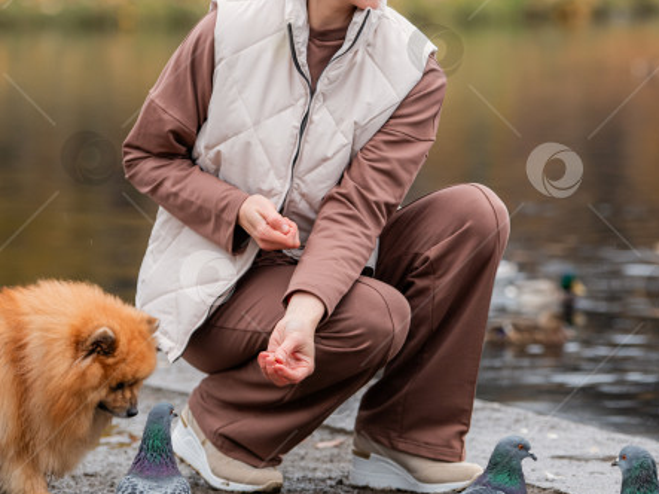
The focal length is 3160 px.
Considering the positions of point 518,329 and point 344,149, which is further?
point 518,329

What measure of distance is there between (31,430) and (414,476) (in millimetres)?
1084

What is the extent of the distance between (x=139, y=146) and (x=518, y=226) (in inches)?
393

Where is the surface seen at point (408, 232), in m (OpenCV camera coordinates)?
(0.21, -0.04, 8.53)

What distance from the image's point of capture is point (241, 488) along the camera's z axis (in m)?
8.37

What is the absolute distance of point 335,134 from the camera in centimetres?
826

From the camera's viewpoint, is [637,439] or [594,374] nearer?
[637,439]

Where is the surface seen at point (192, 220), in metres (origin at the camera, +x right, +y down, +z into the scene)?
(-0.35, -0.07, 8.13)

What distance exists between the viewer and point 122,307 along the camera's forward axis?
8.11m

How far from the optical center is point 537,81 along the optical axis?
101ft

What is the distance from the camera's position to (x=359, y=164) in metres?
8.22

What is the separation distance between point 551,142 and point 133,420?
14.2 metres

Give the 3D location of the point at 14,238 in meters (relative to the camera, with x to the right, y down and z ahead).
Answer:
(-1.70, -0.04, 17.03)

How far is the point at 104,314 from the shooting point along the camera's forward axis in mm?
8001

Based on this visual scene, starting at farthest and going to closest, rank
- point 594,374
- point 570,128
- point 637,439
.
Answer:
1. point 570,128
2. point 594,374
3. point 637,439

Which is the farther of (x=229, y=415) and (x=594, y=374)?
(x=594, y=374)

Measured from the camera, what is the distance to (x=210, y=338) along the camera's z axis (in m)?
8.30

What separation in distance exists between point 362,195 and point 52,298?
0.83 meters

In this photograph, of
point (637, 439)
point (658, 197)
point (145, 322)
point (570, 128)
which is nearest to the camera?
point (145, 322)

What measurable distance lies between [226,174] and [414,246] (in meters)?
0.57

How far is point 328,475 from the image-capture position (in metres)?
8.89

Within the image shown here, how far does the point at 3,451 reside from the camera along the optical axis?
26.2ft

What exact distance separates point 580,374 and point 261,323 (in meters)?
4.04
